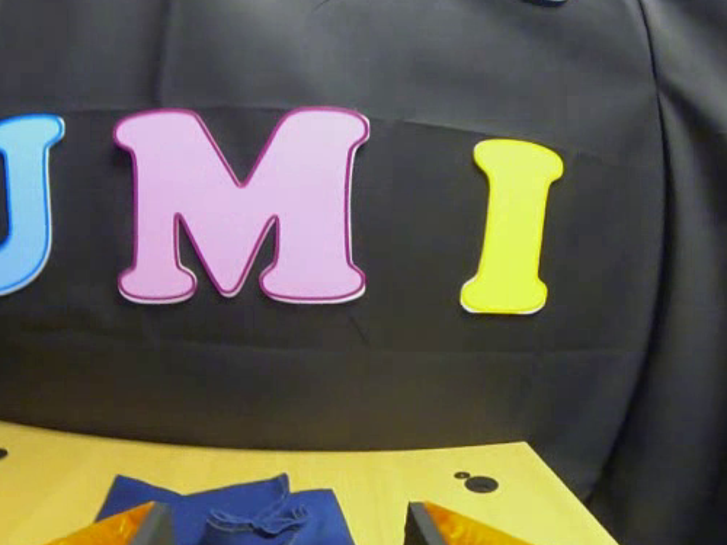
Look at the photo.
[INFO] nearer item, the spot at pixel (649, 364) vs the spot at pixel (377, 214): the spot at pixel (377, 214)
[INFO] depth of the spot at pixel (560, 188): 72.1 centimeters
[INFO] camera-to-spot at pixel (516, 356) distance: 73.8 centimeters
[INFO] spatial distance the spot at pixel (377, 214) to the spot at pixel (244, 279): 21.8 centimeters
